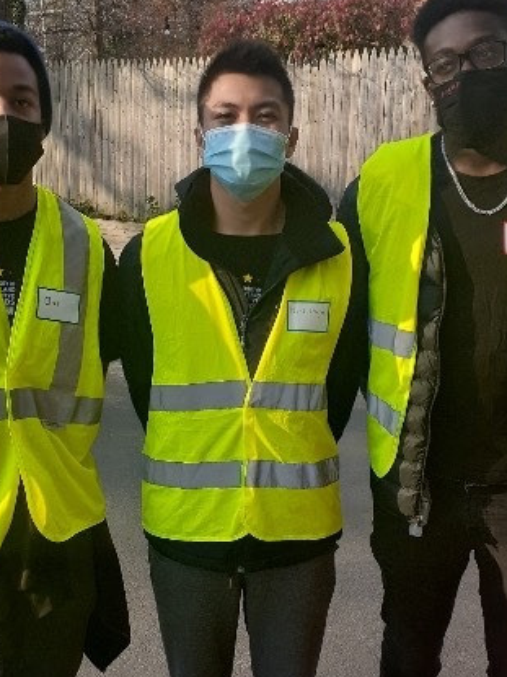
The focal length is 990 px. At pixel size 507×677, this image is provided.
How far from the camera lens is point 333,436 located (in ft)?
8.28

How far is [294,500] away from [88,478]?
0.49m

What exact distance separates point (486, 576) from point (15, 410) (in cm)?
124

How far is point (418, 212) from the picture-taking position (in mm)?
2350

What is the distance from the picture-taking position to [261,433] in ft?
7.68

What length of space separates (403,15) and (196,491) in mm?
12761

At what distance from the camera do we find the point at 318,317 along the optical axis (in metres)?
2.34

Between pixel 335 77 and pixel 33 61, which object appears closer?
pixel 33 61

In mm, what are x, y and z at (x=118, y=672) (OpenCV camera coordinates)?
(-496, 1225, 3584)

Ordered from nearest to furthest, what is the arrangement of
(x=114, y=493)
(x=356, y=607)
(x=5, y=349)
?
(x=5, y=349), (x=356, y=607), (x=114, y=493)

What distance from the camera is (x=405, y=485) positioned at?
2.39m

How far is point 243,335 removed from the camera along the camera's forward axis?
2.33 meters

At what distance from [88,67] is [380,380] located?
11.0 meters

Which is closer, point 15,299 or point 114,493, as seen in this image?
point 15,299

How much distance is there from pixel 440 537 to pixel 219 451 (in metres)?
0.59

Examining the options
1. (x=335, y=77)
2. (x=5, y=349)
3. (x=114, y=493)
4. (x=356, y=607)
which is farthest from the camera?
(x=335, y=77)

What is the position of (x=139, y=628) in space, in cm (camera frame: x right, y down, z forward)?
(-46, 116, 392)

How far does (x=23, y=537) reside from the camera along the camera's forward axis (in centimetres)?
219

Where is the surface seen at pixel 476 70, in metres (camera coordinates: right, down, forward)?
(0.51, -0.62, 2.32)

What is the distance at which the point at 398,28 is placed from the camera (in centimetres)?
1362

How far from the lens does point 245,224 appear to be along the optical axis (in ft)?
7.90

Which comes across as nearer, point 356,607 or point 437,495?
point 437,495

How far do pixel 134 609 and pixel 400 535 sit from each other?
1957 millimetres
